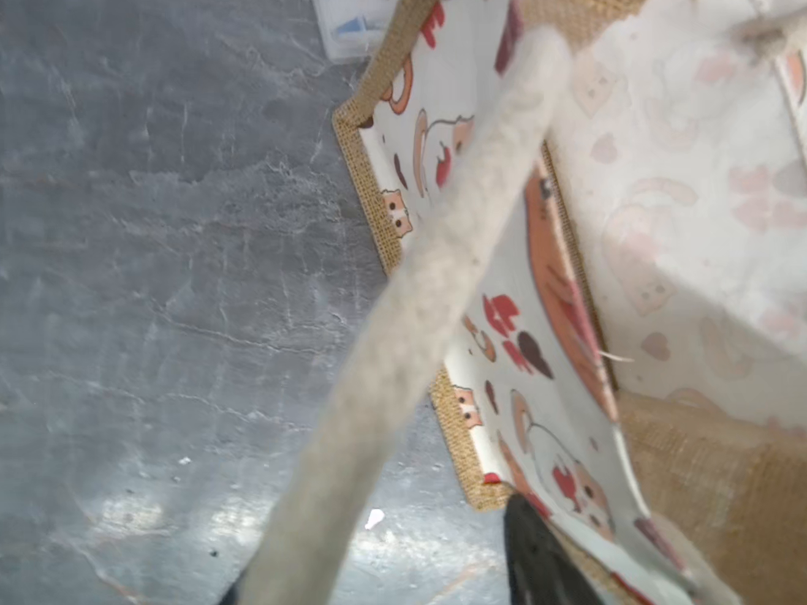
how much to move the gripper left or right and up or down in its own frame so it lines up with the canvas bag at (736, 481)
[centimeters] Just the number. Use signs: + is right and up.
(11.0, -3.3)

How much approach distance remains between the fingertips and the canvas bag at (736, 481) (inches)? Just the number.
1.3

